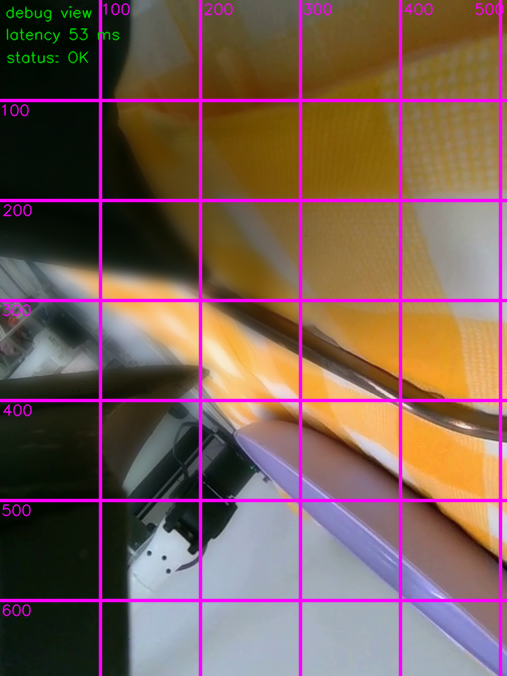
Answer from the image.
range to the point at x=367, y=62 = 4.4 cm
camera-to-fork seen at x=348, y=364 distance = 10.7 cm
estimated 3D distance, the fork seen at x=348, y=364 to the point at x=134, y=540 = 87.3 cm
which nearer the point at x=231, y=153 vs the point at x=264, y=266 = the point at x=231, y=153
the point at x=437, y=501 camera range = 14.3 cm
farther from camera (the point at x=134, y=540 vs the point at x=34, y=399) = the point at x=134, y=540
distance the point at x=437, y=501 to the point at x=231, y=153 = 13.3 cm
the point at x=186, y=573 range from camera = 87.5 cm
